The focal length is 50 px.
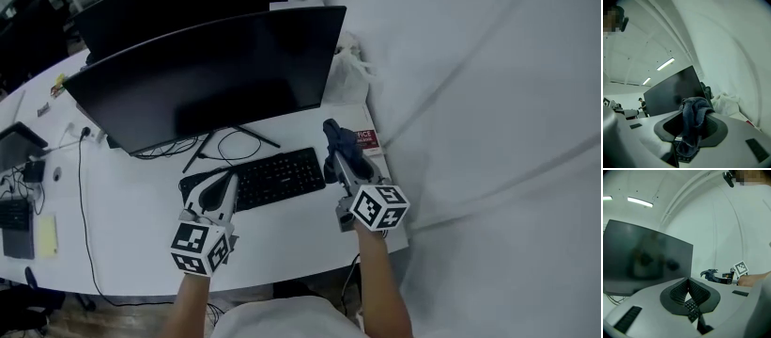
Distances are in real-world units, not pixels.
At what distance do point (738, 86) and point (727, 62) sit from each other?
19.9 centimetres

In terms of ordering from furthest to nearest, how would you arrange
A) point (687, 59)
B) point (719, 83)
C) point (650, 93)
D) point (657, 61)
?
point (687, 59) > point (657, 61) > point (719, 83) > point (650, 93)

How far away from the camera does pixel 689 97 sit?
0.311 meters

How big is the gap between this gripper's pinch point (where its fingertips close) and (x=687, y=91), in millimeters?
216

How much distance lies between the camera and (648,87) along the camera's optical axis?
4.608 metres

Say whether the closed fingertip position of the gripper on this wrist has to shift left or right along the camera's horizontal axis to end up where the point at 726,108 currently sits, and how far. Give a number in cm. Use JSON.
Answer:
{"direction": "right", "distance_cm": 29.7}

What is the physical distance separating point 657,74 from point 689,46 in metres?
3.249

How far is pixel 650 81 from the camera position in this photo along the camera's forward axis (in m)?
4.440

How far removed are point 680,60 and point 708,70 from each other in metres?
2.648

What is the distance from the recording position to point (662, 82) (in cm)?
39.0

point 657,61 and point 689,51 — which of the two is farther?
point 657,61

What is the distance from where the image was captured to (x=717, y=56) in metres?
0.411

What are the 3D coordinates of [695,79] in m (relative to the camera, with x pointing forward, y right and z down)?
(0.312, 0.055, -0.030)

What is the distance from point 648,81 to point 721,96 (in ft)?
18.579

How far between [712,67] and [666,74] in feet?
13.853

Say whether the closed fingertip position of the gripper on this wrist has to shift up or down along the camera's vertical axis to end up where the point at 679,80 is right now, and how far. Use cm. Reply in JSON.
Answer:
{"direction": "up", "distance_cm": 8.3}

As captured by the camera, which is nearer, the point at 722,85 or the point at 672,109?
the point at 672,109

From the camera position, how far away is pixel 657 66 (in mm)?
3054

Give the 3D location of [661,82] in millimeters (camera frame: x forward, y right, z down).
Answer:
(397, -216, -16)

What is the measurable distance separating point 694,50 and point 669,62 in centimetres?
148.0

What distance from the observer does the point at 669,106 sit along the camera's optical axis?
35.2 cm

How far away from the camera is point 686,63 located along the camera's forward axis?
11.747ft

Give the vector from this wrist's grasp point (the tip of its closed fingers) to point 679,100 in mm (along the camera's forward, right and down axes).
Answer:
(226, -53, 56)

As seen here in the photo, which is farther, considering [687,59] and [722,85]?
[687,59]

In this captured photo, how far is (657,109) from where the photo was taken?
0.386 metres

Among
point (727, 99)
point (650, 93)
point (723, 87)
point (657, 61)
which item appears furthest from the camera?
point (657, 61)

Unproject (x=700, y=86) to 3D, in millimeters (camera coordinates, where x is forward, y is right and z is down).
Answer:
(298, 86, 17)
